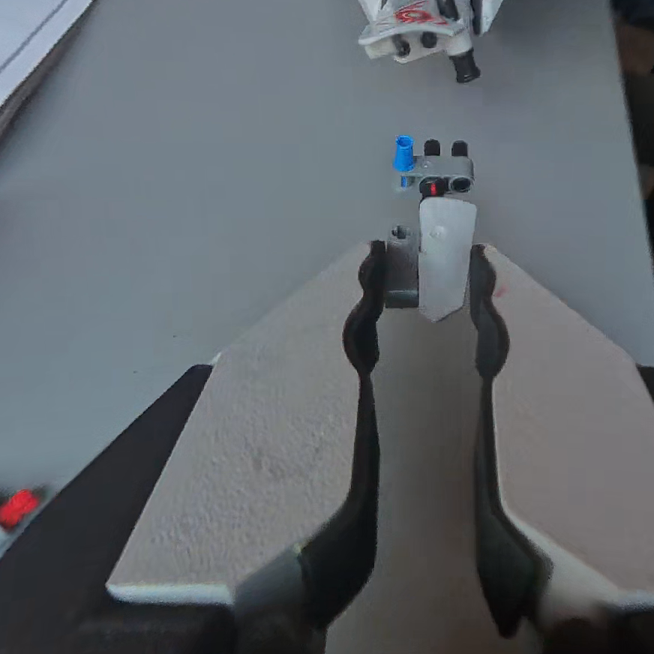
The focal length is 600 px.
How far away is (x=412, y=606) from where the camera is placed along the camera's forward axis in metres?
0.156

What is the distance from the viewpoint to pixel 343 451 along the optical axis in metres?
0.081

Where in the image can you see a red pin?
[17, 509]

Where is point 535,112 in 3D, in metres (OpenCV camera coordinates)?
(0.099, -0.099, 0.265)

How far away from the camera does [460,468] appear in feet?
0.576

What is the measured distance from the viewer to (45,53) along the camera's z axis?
0.202m

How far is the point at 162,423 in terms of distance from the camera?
9.0 centimetres

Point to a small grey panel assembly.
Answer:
[443, 248]

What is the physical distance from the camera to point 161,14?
0.231 m

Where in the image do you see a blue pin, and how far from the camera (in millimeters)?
(403, 153), 155 millimeters

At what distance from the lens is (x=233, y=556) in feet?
0.232

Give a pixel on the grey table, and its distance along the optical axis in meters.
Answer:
(193, 178), 0.200 meters

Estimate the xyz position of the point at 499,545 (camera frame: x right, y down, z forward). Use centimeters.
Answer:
(2.1, 2.6, 7.0)

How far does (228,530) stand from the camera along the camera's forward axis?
7.4 cm
